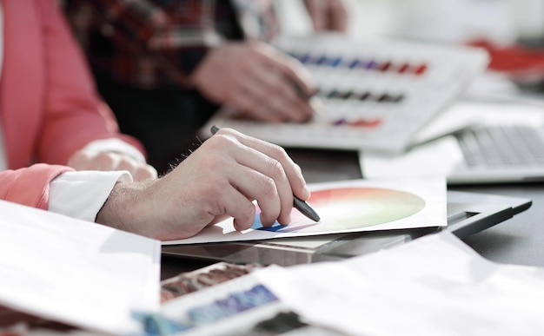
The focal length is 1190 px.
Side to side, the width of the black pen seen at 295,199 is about 0.8 cm.
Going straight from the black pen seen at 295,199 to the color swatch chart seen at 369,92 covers 49.8 cm.
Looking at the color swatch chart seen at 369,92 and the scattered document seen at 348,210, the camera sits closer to the scattered document.
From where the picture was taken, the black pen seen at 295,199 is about 99.8 cm away.
